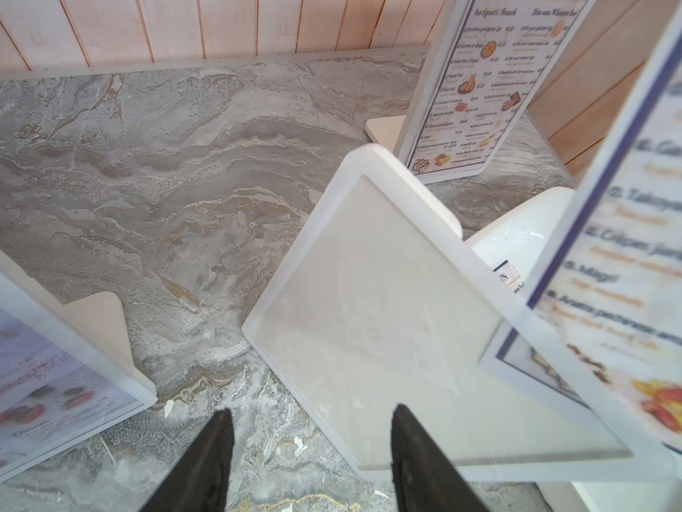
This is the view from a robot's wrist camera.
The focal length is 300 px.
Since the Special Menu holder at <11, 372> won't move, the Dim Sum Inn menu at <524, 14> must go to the left in the image to meet it.
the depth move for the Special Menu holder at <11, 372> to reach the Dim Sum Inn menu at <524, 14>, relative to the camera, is farther
